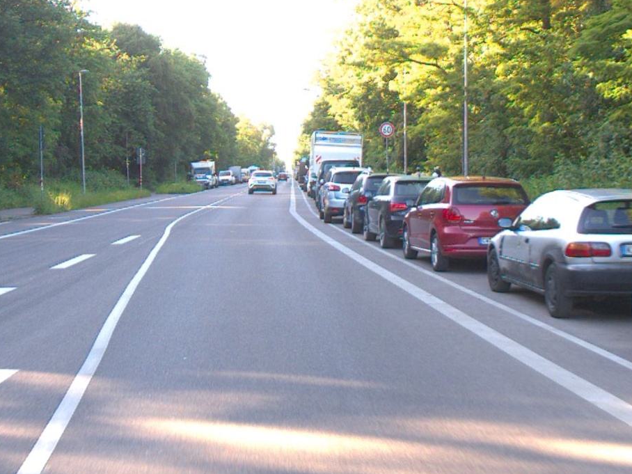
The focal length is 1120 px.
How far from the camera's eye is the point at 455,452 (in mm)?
6360

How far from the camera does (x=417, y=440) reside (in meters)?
6.64

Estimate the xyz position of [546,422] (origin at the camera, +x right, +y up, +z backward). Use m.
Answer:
(1.42, -1.09, -7.12)

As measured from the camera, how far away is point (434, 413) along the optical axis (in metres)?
7.31

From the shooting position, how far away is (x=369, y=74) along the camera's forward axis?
62219 mm

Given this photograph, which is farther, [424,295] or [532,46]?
[532,46]

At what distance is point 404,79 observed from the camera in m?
68.4

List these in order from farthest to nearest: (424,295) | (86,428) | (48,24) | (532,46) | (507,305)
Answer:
(48,24), (532,46), (424,295), (507,305), (86,428)

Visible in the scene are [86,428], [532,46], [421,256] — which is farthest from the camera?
[532,46]

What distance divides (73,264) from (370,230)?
8.94 meters

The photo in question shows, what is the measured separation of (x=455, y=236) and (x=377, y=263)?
187 cm

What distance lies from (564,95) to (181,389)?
1216 inches

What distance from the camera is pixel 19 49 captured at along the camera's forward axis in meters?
56.5

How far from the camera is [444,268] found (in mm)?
17822

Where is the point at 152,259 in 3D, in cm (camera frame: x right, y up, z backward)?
(-280, -37, -1919)

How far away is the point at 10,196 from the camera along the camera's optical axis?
183ft

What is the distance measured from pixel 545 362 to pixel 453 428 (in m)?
2.64

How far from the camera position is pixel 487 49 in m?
45.8

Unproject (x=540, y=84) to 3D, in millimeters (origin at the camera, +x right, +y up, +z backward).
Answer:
(7334, 4764, -37026)

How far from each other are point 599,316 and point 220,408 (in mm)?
6137

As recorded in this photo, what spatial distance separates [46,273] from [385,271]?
518 cm

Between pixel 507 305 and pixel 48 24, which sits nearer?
pixel 507 305

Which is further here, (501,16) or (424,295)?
(501,16)
